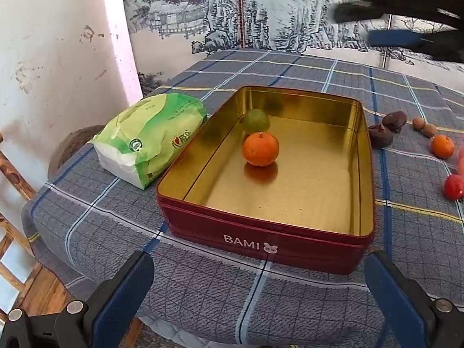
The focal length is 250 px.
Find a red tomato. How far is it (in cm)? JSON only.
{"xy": [454, 185], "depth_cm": 23.0}
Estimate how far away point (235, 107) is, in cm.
34.0
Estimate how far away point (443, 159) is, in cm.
30.3
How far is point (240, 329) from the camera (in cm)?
15.8
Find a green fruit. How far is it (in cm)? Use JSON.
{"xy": [255, 120], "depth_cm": 31.5}
